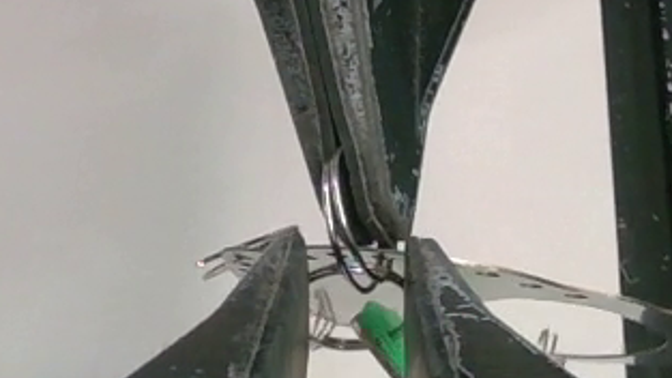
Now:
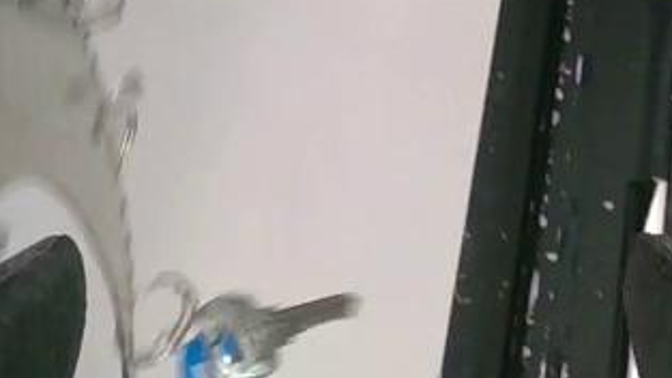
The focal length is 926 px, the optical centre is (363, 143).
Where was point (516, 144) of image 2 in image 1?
[644, 139]
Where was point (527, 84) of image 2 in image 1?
[644, 85]
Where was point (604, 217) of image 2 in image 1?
out of view
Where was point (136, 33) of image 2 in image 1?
hidden
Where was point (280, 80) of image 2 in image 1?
[437, 141]
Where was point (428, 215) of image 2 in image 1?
[583, 218]
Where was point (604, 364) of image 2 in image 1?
out of view
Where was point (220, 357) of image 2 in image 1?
hidden
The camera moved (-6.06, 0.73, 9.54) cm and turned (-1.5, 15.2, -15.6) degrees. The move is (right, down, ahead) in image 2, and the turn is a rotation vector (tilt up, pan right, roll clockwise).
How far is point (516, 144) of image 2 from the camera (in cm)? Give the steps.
Match in image 1: (644, 139)
Lens distortion: small
Corrected for the turn = (644, 139) rotated by (1.5, -15.2, 15.6) degrees = (387, 156)
Parallax in x = 387 - 516 = -129 px
Pixels from centre = 387 - 363 = 24 px
Depth = (focal length * move right - pixels from centre * move ahead) / parallax = (926 * (-6.06) - 24 * 9.54) / (-129) = (-5611.56 - 228.96) / (-129) = -5840.52 / (-129) = 45.3 cm
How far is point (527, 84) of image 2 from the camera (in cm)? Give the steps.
Match in image 1: (644, 85)
Lens distortion: small
Corrected for the turn = (644, 85) rotated by (1.5, -15.2, 15.6) degrees = (401, 106)
Parallax in x = 401 - 527 = -126 px
Pixels from centre = 401 - 363 = 38 px
Depth = (focal length * move right - pixels from centre * move ahead) / parallax = (926 * (-6.06) - 38 * 9.54) / (-126) = (-5611.56 - 362.52) / (-126) = -5974.08 / (-126) = 47.4 cm
